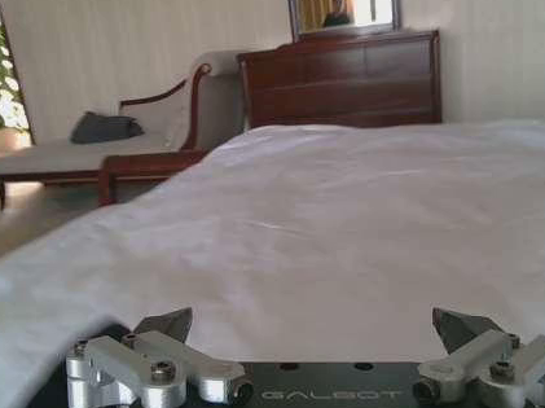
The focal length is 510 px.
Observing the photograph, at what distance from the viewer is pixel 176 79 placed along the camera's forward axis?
11.979ft

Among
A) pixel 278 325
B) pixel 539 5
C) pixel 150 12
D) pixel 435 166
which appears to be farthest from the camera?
pixel 150 12

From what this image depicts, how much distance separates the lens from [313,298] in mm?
503

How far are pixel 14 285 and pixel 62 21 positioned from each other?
12.132ft

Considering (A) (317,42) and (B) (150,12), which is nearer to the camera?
(A) (317,42)

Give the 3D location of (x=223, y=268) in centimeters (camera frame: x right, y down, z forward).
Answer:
(-5.7, 7.6, 59.6)

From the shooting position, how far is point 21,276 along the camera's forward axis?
2.158ft

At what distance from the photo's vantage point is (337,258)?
58.8 cm

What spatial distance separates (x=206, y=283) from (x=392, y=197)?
13.43 inches

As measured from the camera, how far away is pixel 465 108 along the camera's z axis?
3.106 metres

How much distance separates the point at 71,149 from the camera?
3486 millimetres

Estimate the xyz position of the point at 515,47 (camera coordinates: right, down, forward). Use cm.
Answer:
(143.4, -92.3, 292.0)

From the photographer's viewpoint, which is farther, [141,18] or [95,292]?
[141,18]

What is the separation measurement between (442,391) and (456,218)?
22.48 inches

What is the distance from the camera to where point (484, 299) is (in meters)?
0.462

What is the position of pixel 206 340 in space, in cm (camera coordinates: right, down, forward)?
(-5.9, 12.3, 46.0)

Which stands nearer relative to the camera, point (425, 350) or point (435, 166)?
point (425, 350)

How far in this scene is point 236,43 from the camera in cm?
343.7

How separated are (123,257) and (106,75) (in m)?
3.450

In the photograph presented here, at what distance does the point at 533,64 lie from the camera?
2.915 metres

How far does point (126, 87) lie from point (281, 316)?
361.9cm

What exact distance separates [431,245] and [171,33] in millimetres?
3343

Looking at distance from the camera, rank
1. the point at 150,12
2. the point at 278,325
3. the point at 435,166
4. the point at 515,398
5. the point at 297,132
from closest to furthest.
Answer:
1. the point at 515,398
2. the point at 278,325
3. the point at 435,166
4. the point at 297,132
5. the point at 150,12
